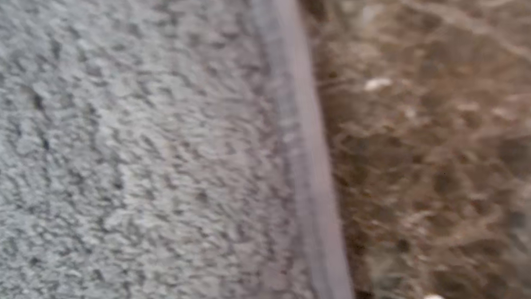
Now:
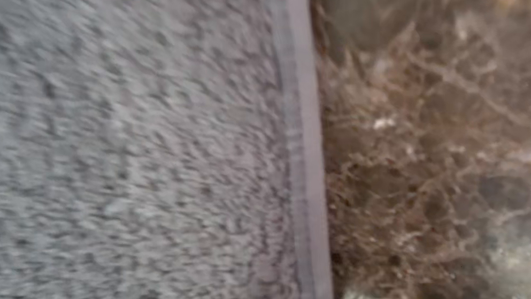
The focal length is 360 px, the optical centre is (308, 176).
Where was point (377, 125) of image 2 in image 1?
[370, 87]
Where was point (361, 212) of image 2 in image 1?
[360, 191]
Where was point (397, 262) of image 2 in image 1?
[406, 247]
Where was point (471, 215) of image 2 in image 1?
[492, 187]
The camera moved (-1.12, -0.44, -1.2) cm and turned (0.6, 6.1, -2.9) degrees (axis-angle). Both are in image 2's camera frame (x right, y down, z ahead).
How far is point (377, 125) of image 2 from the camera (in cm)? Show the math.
Same point in image 1: (370, 87)
Lens distortion: small
With the camera's turn undone = (370, 87) rotated by (-0.6, -6.1, 2.9) degrees = (335, 94)
Shift in x = 335 - 377 = -42 px
Pixels from centre = 335 - 308 = 27 px
Depth = (focal length * move right - pixels from centre * move ahead) / shift = (360 * (-1.12) - 27 * (-1.2)) / (-42) = (-403.2 - (-32.4)) / (-42) = -370.8 / (-42) = 8.8 cm
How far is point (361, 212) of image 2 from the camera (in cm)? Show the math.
Same point in image 1: (360, 191)
Lens distortion: small
With the camera's turn undone = (360, 191) rotated by (-0.6, -6.1, 2.9) degrees = (320, 196)
Shift in x = 320 - 361 = -41 px
Pixels from centre = 320 - 308 = 12 px
Depth = (focal length * move right - pixels from centre * move ahead) / shift = (360 * (-1.12) - 12 * (-1.2)) / (-41) = (-403.2 - (-14.4)) / (-41) = -388.8 / (-41) = 9.5 cm
